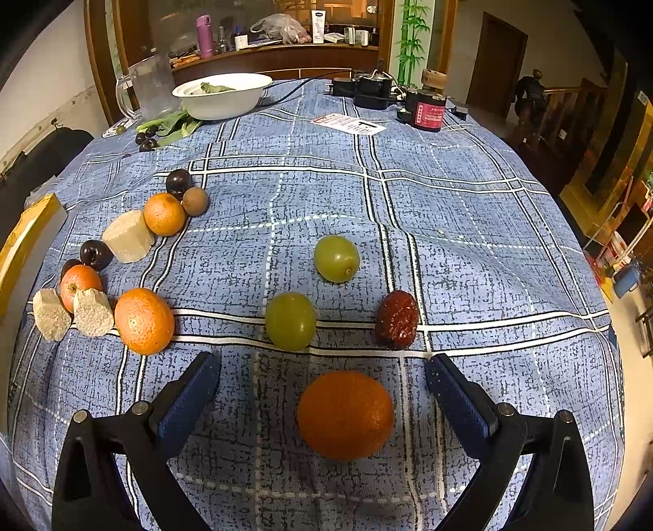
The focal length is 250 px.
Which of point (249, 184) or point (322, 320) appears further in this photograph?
point (249, 184)

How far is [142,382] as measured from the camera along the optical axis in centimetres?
10.1

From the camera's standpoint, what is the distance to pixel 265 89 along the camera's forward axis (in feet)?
1.260

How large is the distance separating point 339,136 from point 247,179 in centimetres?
12.3

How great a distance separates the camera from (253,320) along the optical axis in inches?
4.93

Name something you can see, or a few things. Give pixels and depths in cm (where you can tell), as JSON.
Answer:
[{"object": "gold-rimmed tray", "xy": [28, 229]}, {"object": "wrinkled red date", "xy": [396, 314], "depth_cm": 11.0}, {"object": "white bowl", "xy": [222, 95], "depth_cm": 23.9}, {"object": "small brown fruit", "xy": [195, 201], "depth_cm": 16.3}, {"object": "clear jug", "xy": [153, 85]}, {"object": "larger pale chunk", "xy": [128, 236], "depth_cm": 13.2}]

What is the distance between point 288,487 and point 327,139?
11.46 inches

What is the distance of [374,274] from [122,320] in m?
0.139

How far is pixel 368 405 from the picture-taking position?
0.077 metres

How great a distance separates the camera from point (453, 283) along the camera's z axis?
128 millimetres

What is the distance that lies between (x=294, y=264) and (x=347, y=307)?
41mm

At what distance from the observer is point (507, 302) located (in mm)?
115

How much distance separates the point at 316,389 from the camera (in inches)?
3.31

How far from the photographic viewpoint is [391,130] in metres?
0.264

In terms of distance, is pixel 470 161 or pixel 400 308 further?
pixel 470 161

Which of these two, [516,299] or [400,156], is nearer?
[516,299]

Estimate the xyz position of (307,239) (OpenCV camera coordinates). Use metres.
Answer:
(-0.010, -0.027, 0.156)

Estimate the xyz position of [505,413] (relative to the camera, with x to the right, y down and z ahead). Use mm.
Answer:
(60, 43, 57)
